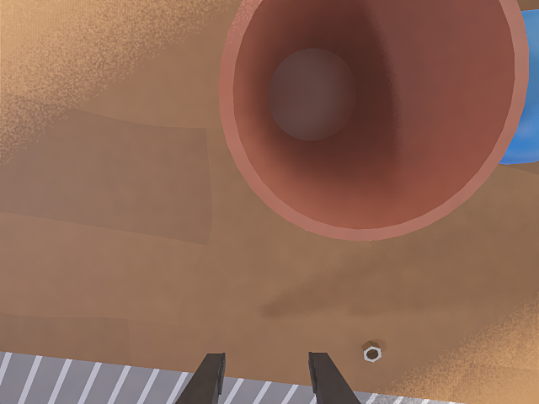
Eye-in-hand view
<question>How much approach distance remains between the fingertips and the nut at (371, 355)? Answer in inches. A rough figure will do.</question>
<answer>around 1 in</answer>
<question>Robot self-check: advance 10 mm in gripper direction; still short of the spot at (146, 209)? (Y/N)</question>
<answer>Y</answer>
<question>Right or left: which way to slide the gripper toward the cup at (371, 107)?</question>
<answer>right</answer>
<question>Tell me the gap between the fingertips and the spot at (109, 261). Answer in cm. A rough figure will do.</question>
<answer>around 9 cm</answer>
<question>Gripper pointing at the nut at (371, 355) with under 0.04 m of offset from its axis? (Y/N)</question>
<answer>N</answer>
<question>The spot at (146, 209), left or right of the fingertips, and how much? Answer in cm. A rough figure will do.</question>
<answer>6 cm to the left</answer>
